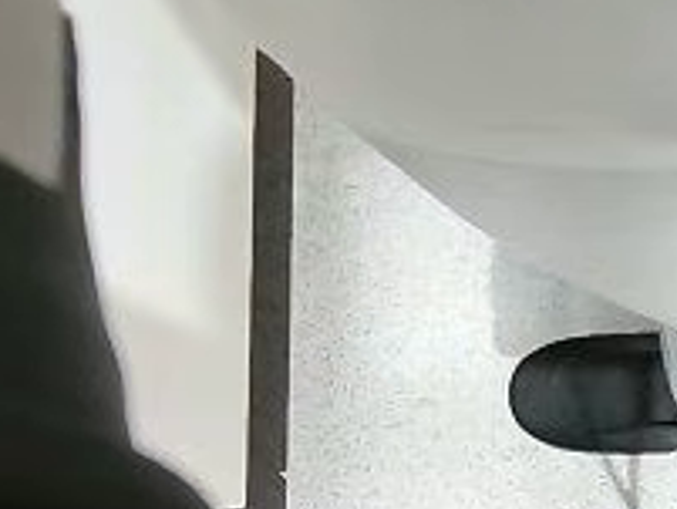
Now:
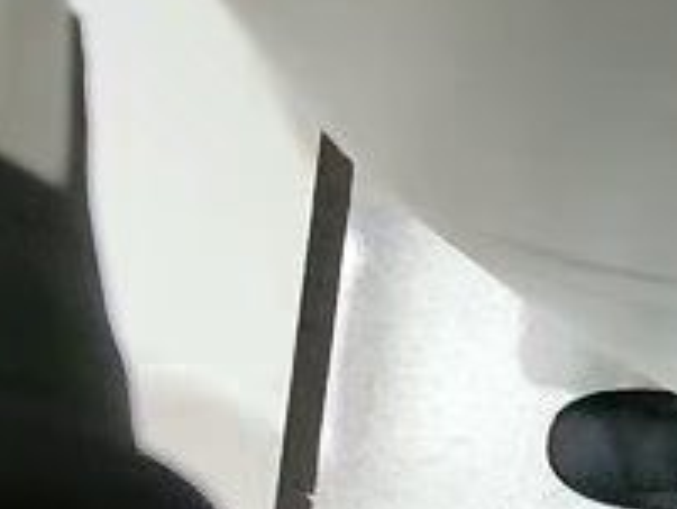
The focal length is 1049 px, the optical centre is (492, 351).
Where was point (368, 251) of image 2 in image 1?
[314, 221]
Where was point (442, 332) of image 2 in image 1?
[396, 294]
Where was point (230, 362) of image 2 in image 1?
[186, 342]
